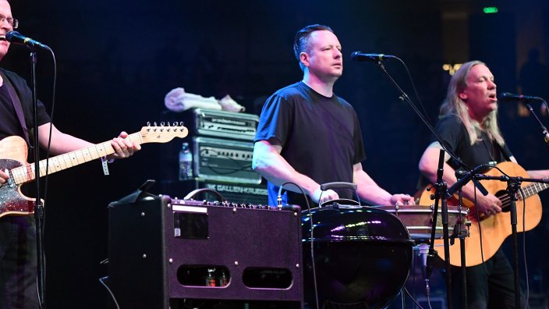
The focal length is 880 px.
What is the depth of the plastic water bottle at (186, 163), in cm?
669.1
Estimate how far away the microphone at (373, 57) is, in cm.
463.3
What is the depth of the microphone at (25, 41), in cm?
397.7
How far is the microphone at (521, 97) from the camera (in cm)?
519.1
